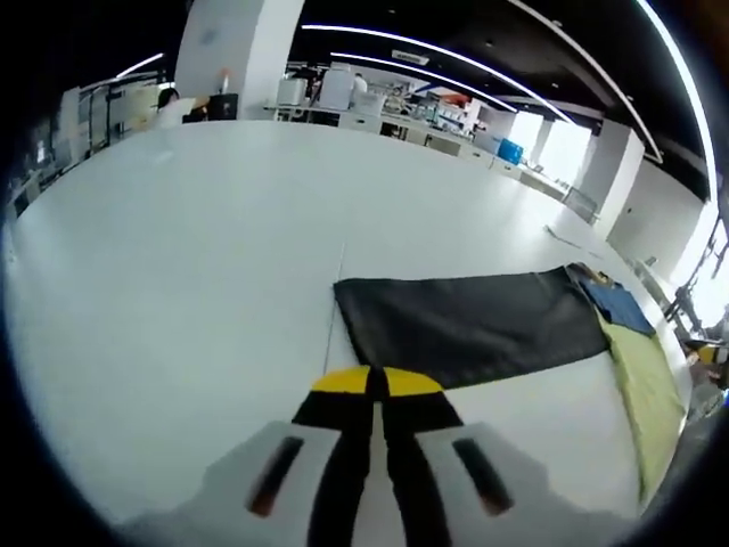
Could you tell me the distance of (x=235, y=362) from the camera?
0.366 feet

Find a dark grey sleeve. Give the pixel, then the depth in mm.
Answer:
(467, 325), 174 mm

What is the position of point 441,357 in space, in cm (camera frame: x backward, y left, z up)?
(-14.5, -4.4, -5.9)

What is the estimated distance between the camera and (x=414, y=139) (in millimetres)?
4272

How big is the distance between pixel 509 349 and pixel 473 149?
94.32 inches

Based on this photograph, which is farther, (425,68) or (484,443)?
(425,68)

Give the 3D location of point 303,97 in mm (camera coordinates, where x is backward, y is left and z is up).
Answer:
(-1844, 693, 1661)

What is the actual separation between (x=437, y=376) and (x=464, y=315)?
65mm

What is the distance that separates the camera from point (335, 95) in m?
1.754

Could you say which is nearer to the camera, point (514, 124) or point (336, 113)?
point (336, 113)

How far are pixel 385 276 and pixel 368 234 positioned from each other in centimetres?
6.4

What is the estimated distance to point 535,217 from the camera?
0.518 metres

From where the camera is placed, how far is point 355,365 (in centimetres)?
13.1

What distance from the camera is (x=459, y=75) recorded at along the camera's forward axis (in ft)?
14.387

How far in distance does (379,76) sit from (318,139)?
5.856m

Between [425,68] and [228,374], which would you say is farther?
[425,68]

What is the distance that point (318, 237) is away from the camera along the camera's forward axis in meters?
0.222

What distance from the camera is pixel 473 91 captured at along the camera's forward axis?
471.5cm
